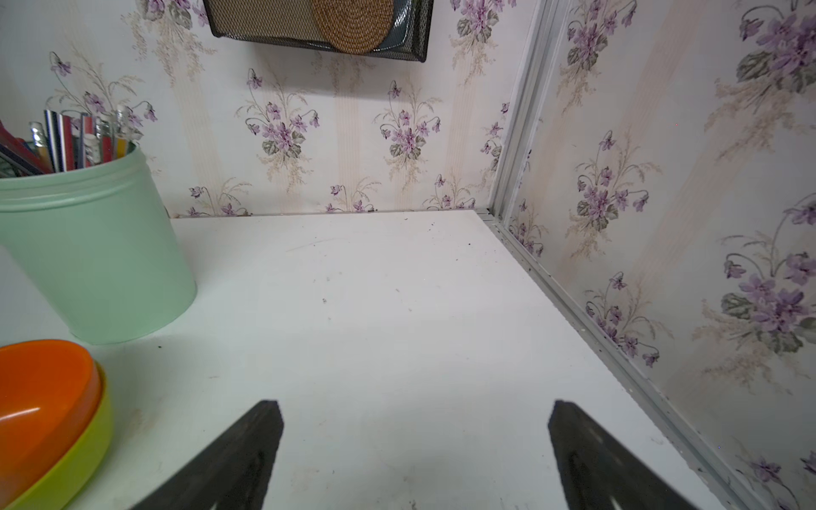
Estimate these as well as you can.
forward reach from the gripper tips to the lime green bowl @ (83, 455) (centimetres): 3.4
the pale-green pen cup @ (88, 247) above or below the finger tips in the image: above
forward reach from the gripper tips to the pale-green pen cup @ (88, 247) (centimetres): 14.2
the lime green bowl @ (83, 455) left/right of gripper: left
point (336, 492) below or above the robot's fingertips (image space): below
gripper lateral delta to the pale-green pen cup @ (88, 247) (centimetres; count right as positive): -26.0
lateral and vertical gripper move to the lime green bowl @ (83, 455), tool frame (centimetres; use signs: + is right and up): [-18.7, -8.1]
